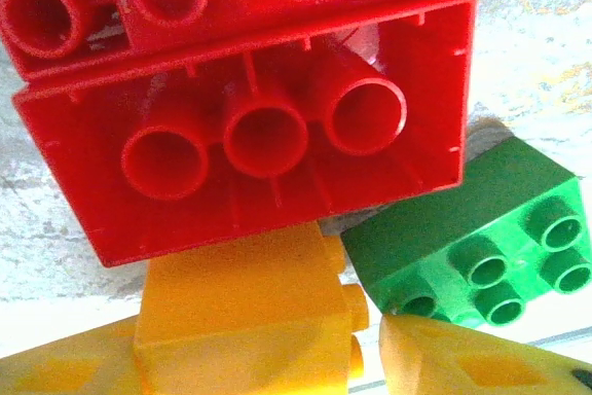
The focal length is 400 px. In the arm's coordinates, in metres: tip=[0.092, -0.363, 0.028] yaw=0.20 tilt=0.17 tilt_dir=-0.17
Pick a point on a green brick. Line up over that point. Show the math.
Green brick: pixel (463, 254)
Going straight down, the gripper lands at: (275, 332)
Offset right in the image: about 0.040 m
Offset up in the image: about 0.020 m
Image right, in the arm's axes = (cos(yaw), sin(yaw)) = (cos(0.20), sin(0.20)) = (0.980, 0.199)
Image up, in the arm's axes = (-sin(yaw), cos(yaw)) = (-0.199, 0.980)
Move = offset right * image right + offset up * image up = 0.040 * (0.980, 0.199) + 0.020 * (-0.199, 0.980) = (0.035, 0.028) m
Goal = tip + move = (0.092, -0.363) + (0.035, 0.028) = (0.127, -0.335) m
Length of the move = sqrt(0.035^2 + 0.028^2) = 0.045 m
Lined up before the move (within 0.02 m)? 0.045 >= 0.02, so no
